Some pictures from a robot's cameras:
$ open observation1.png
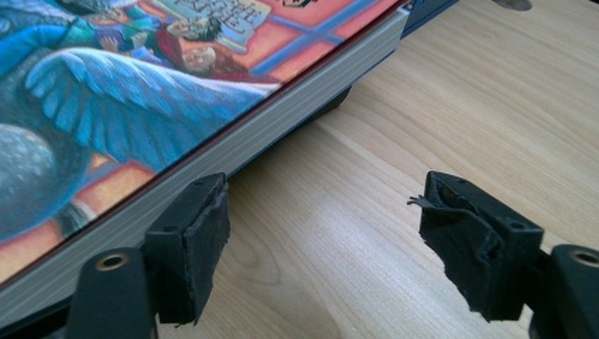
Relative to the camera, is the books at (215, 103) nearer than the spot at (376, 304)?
yes

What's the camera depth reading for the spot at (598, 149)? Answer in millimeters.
218mm

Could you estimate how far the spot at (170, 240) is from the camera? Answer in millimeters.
62mm

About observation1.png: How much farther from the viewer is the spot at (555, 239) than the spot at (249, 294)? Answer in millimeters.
34mm

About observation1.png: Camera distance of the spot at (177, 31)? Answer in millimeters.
121mm

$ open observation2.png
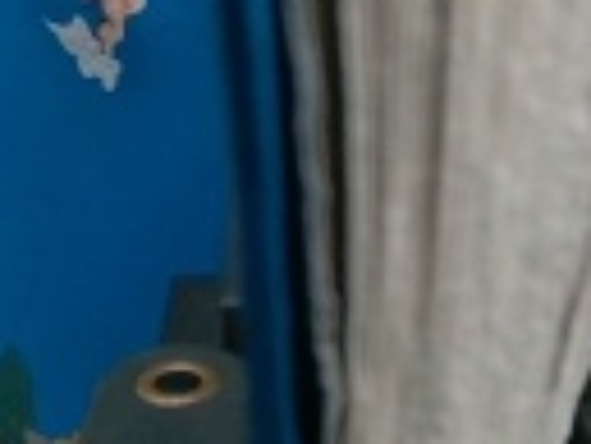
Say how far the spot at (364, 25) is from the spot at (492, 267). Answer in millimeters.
16mm

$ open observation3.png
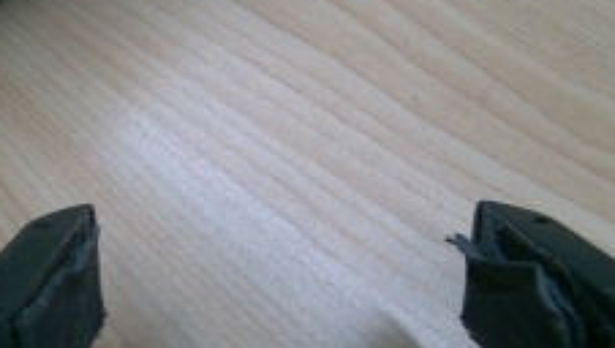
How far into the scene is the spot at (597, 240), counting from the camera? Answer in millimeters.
137mm

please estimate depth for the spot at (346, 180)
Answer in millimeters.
134mm

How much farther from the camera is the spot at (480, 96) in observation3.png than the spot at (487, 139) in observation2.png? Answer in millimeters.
103mm

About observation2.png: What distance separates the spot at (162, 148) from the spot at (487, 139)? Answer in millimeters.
112mm

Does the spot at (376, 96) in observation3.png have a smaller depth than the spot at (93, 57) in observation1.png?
no

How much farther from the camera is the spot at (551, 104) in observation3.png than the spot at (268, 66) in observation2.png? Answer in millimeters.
108mm

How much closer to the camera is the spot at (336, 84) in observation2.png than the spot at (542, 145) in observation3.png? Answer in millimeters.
100mm

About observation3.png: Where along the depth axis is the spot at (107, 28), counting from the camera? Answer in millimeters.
146mm

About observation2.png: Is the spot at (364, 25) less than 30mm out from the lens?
no

